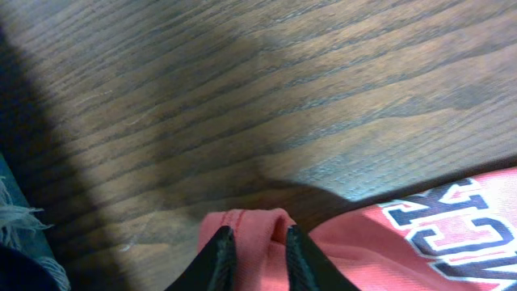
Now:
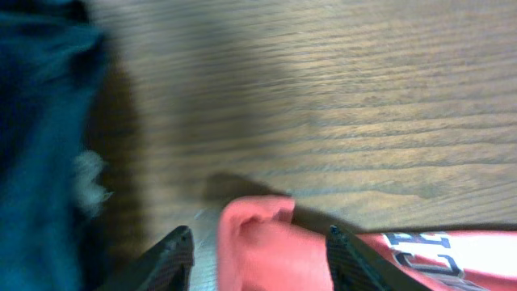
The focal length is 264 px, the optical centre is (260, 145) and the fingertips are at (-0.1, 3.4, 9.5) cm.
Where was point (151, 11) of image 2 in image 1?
out of view
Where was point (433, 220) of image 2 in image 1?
[483, 138]
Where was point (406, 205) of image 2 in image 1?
[437, 127]
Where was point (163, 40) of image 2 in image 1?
out of view
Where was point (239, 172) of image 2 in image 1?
[190, 141]
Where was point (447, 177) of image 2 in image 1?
[495, 68]
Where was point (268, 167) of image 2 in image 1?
[226, 124]
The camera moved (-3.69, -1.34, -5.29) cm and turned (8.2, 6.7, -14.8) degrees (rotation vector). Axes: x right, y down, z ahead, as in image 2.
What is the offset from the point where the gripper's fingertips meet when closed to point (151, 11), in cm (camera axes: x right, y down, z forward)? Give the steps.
In image 1: out of view, so can't triangulate
Depth by eye: about 19.6 cm
Right of the camera: about -8.2 cm
Down from the camera: about -10.1 cm
Offset = (right, down, depth) - fingertips = (-8.2, -10.1, 19.6) - (-0.1, 3.4, 9.5) = (-8.1, -13.5, 10.1) cm
Between the fingers? no
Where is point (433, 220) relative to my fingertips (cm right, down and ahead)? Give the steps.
In image 1: (483, 138)
Lens distortion: small
Without the rotation = (483, 138) rotated by (-8.2, -6.7, 14.8) degrees = (429, 225)
Disparity in y = 225 - 220 = 5 px, too small to triangulate
Depth by eye: about 18.5 cm
Right of the camera: about 12.3 cm
Down from the camera: about 5.3 cm
Offset = (right, down, depth) - fingertips = (12.3, 5.3, 18.5) - (-0.1, 3.4, 9.5) = (12.4, 1.9, 9.0) cm
Between the fingers? no
